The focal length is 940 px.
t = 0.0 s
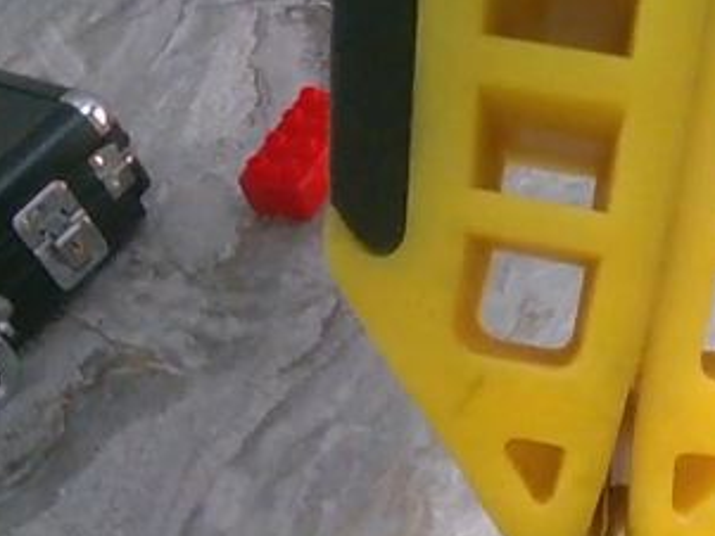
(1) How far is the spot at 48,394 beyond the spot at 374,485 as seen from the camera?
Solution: 2.7 inches
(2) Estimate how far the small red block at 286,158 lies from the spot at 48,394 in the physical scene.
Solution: 5.4 inches
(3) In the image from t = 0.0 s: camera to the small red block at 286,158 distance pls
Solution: 16.4 inches
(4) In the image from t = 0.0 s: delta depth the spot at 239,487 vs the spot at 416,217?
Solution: 10.4 inches
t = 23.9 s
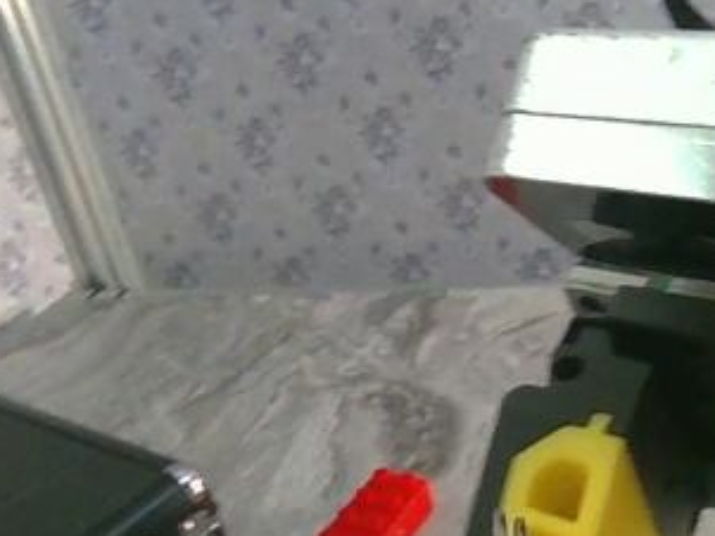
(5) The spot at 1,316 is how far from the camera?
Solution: 32.8 inches
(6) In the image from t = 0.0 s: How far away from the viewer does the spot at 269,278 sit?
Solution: 15.7 inches
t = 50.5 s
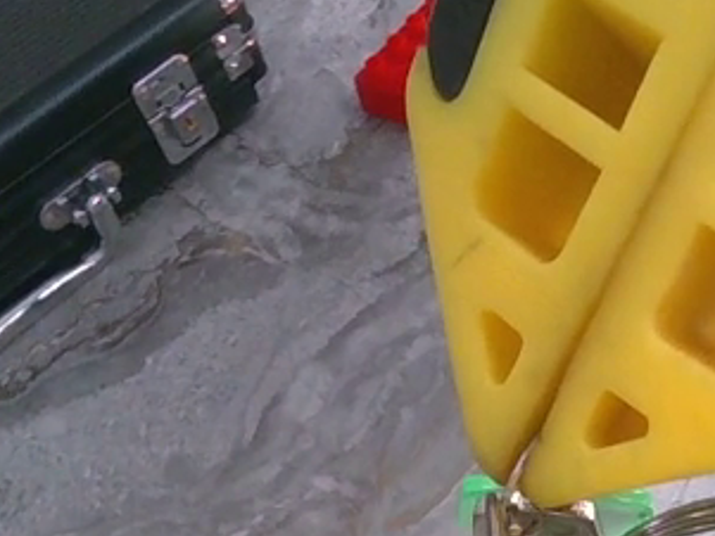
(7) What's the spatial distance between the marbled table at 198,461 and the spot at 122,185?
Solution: 4.8 inches
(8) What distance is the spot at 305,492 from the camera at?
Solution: 12.1 inches
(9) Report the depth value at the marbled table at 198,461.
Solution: 12.7 inches
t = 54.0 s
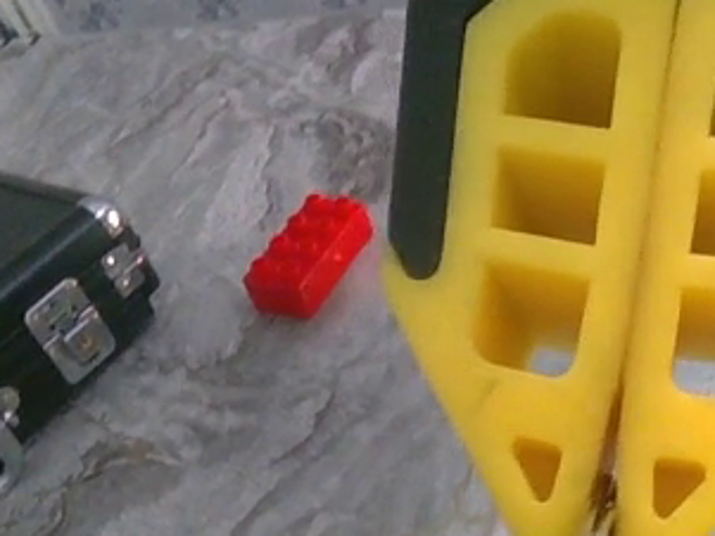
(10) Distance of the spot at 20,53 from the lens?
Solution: 30.2 inches
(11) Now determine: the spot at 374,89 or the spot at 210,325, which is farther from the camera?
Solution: the spot at 374,89
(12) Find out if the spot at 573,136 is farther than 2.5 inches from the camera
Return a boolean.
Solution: true
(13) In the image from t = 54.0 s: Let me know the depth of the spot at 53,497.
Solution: 15.3 inches
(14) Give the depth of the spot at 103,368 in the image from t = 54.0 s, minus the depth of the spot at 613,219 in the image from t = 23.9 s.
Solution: 12.2 inches
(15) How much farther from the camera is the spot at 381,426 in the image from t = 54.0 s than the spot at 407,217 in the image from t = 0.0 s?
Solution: 11.8 inches
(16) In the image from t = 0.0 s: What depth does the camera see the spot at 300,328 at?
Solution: 14.8 inches
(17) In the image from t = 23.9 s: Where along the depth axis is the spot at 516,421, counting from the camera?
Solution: 6.6 inches
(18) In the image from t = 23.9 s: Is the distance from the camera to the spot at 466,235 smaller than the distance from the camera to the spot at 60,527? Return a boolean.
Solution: false
